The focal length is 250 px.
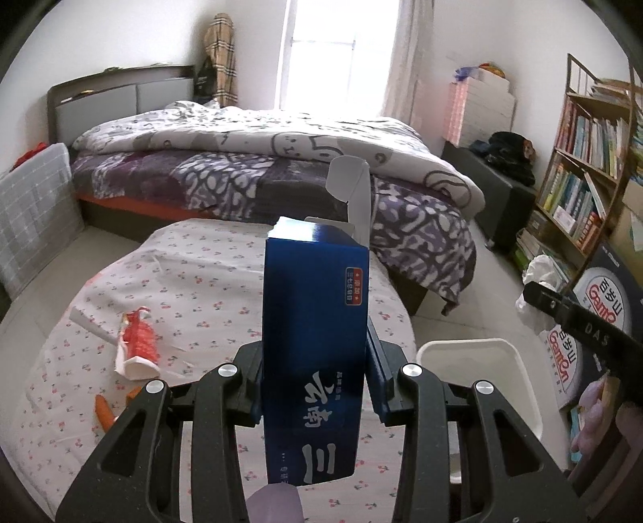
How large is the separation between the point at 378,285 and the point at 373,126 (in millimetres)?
1240

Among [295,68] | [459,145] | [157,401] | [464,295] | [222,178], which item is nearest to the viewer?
[157,401]

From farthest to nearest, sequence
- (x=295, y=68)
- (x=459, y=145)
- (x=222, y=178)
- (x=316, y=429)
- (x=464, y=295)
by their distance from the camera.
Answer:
(x=295, y=68)
(x=459, y=145)
(x=464, y=295)
(x=222, y=178)
(x=316, y=429)

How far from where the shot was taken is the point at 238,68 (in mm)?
1967

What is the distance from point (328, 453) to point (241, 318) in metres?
0.285

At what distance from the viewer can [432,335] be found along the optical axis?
26.61 inches

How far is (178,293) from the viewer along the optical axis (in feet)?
1.179

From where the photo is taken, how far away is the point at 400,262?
53.5cm

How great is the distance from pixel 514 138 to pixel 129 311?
1968 mm

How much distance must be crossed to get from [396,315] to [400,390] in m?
0.319

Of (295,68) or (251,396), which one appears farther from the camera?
(295,68)

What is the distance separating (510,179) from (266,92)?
2397 mm

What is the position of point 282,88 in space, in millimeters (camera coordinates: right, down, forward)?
(-411, -1837, 2110)

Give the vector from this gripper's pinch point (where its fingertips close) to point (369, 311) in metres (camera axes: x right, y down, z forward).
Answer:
(0.074, 0.039, 0.246)

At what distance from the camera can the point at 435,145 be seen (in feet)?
6.762

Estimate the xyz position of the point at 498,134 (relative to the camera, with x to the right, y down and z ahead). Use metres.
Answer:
(1.258, -0.921, 1.243)

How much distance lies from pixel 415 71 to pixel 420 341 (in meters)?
2.314

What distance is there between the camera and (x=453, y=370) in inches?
14.78

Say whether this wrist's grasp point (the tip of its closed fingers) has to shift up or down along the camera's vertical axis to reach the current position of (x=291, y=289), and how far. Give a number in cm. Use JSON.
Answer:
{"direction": "up", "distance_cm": 2.6}

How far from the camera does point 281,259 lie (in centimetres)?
8.7

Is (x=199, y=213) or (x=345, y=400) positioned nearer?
(x=345, y=400)

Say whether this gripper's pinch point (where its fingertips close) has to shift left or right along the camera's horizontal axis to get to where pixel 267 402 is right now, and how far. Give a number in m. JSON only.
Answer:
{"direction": "left", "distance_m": 0.020}

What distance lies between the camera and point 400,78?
1728mm

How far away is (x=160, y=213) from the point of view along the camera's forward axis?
25.60 inches

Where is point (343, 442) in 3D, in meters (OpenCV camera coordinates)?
(0.009, 0.075, 0.085)

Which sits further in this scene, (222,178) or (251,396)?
(222,178)

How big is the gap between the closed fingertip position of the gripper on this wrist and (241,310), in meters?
0.252
